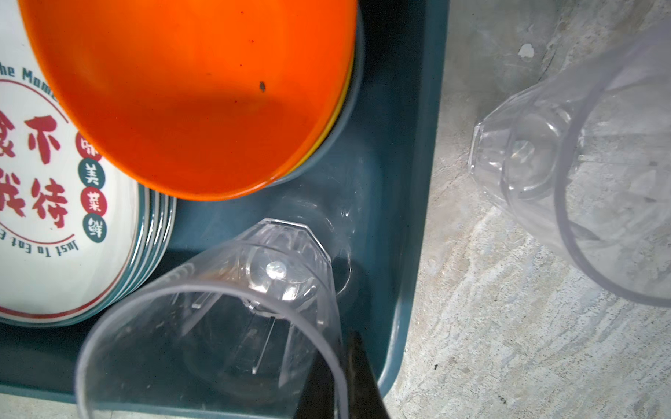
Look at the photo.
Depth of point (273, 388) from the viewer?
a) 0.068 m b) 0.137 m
b
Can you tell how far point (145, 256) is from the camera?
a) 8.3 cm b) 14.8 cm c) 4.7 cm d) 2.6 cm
b
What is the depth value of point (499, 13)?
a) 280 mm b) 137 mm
b
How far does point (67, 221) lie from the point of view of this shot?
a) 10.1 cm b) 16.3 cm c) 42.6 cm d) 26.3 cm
b
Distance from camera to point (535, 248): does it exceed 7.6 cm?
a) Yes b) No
a
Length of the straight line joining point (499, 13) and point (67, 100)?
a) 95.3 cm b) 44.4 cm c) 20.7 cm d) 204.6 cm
c
